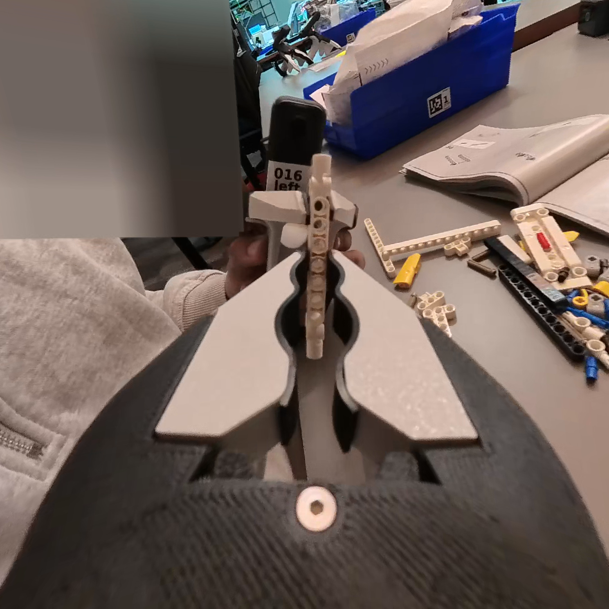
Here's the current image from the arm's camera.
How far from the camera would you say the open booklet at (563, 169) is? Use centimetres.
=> 27.4
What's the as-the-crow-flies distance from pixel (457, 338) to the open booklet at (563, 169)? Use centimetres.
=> 19.5
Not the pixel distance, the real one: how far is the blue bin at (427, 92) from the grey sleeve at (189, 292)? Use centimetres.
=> 43.7
